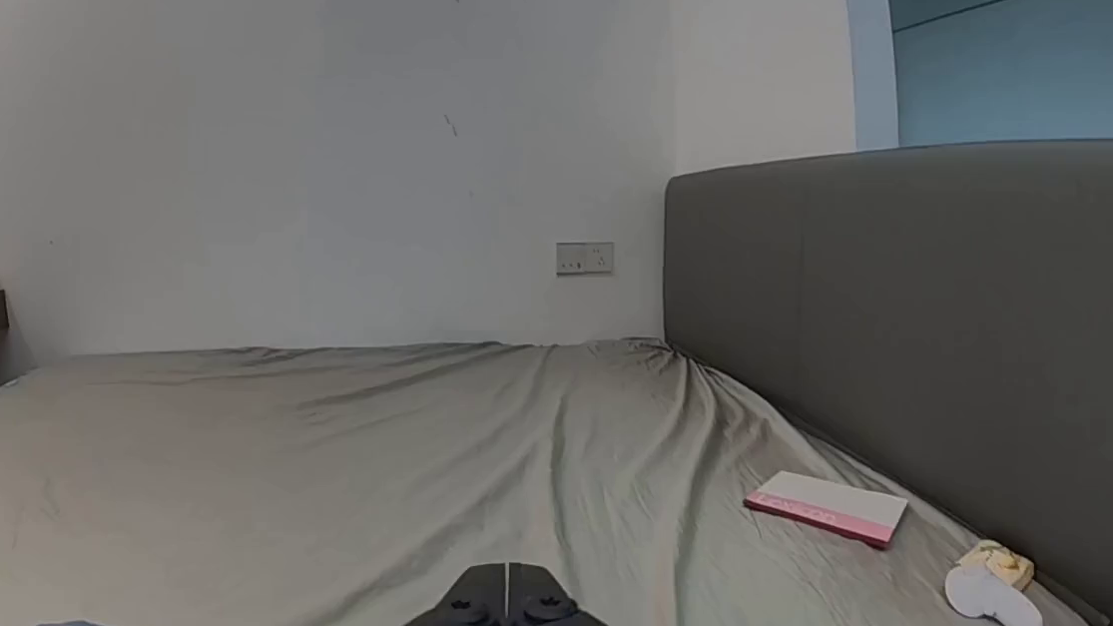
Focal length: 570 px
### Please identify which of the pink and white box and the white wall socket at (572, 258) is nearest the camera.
The pink and white box.

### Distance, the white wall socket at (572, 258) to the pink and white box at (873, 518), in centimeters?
Approximately 118.6 centimetres.

